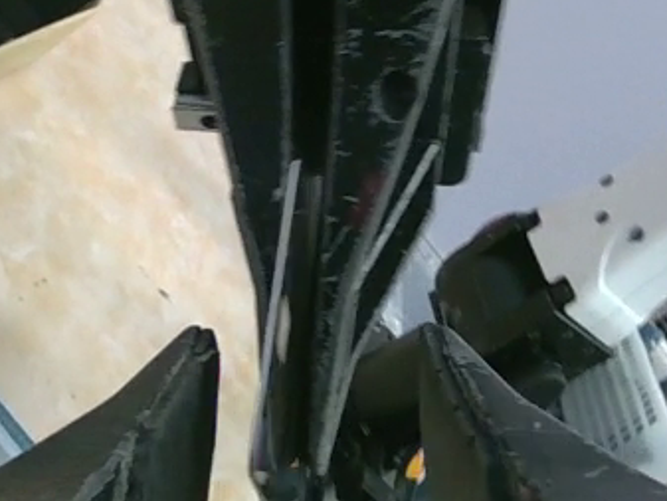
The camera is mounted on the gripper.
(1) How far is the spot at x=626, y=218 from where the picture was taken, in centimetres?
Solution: around 40.5 cm
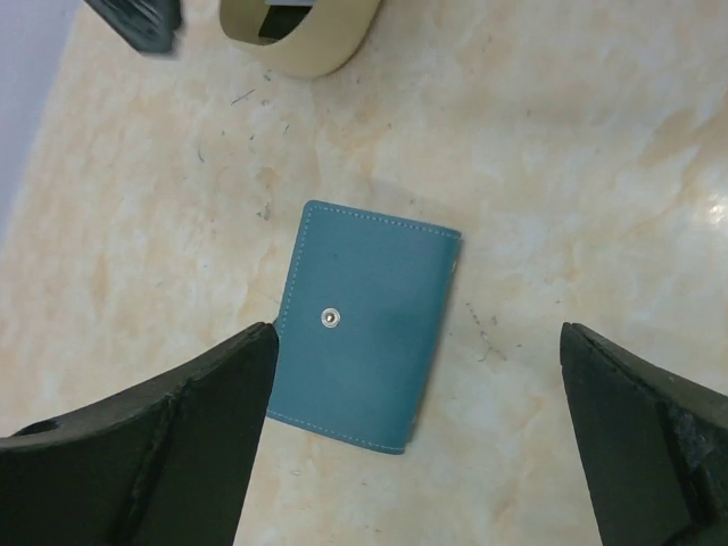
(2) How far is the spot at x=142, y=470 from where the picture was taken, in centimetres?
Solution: around 8.2 cm
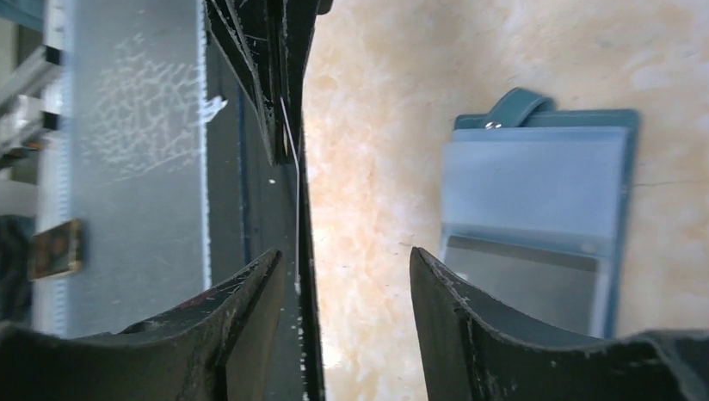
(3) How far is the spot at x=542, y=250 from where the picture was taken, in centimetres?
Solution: around 21.4 cm
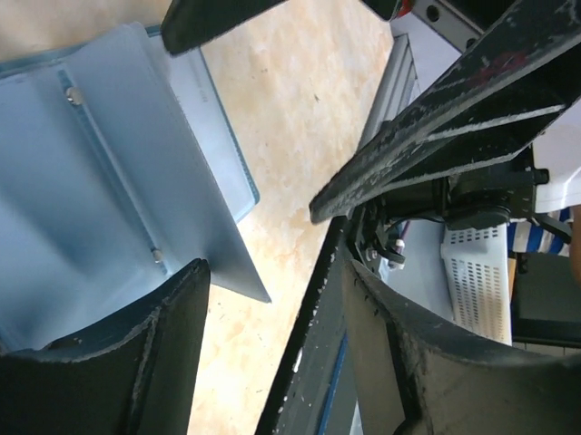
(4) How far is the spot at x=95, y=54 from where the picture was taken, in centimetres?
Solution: around 12.3 cm
